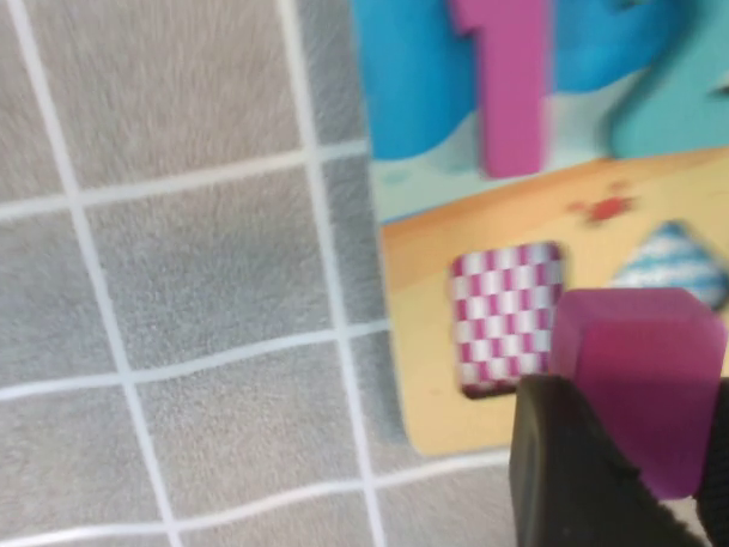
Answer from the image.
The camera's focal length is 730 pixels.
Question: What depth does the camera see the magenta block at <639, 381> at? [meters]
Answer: 0.109 meters

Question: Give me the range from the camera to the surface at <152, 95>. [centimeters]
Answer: 14.0 centimeters

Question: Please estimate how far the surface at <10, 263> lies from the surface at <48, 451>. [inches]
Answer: 1.8 inches

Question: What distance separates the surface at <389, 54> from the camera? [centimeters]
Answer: 13.5 centimeters

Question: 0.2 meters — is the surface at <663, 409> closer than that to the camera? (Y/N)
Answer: Y

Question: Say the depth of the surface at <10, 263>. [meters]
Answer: 0.153 meters

